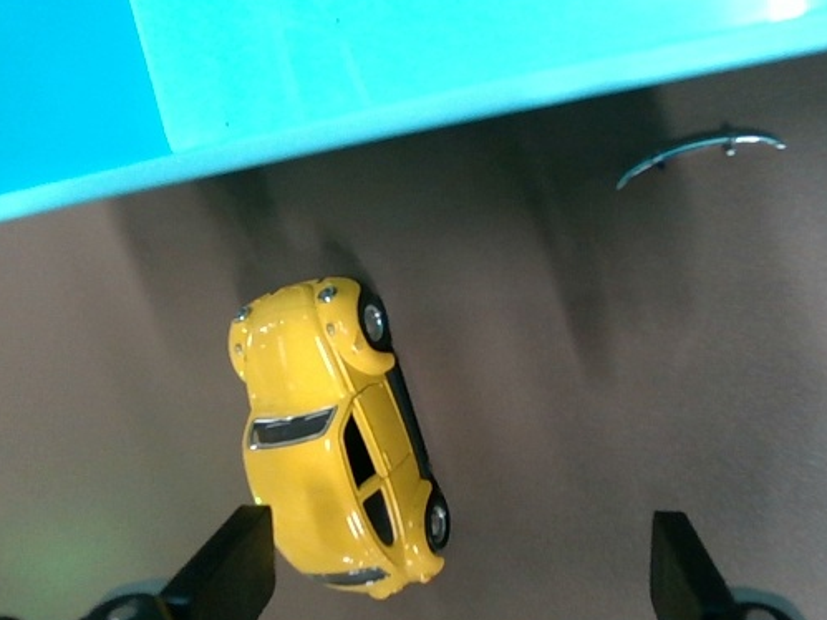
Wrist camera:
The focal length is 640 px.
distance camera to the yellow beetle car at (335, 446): 18.2 cm.
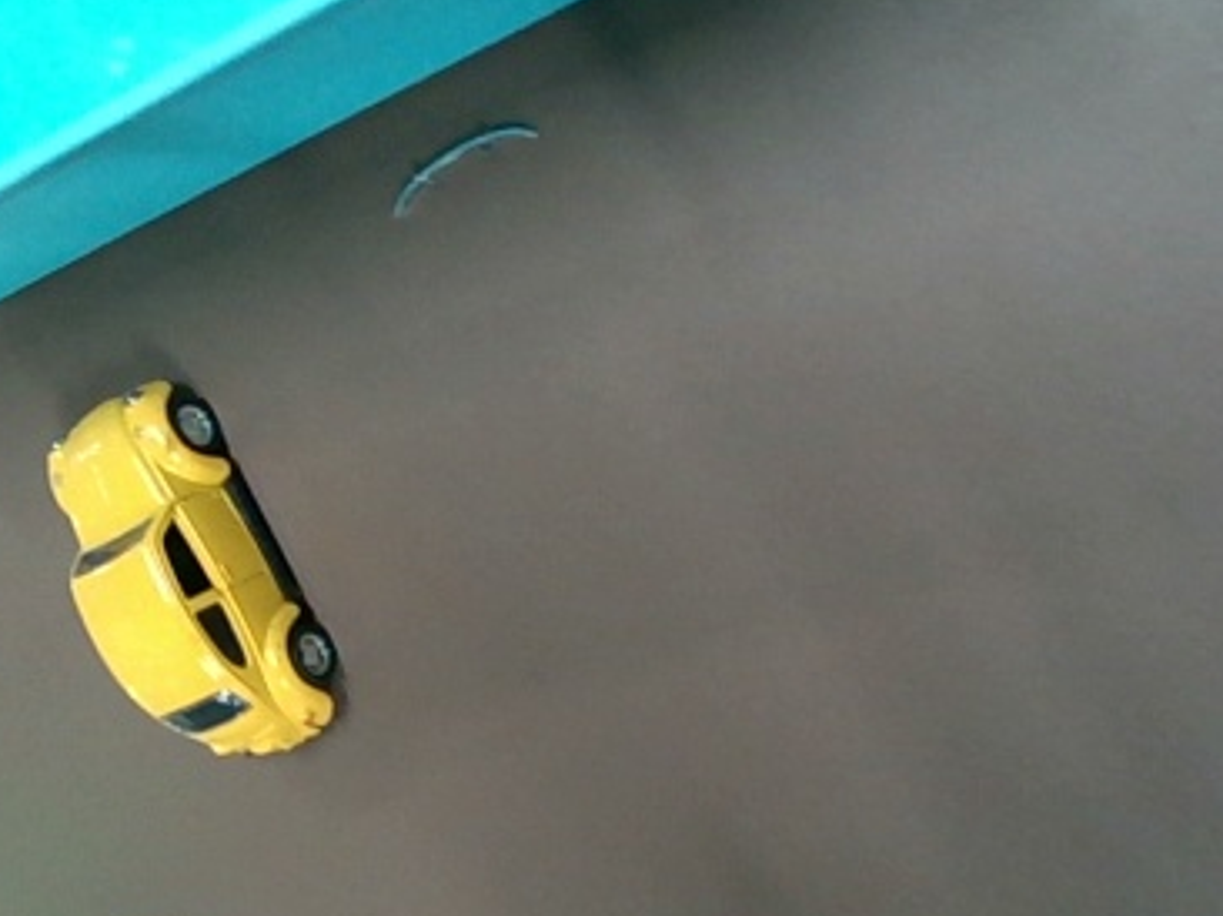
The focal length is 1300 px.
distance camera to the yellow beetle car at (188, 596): 33.5 cm.
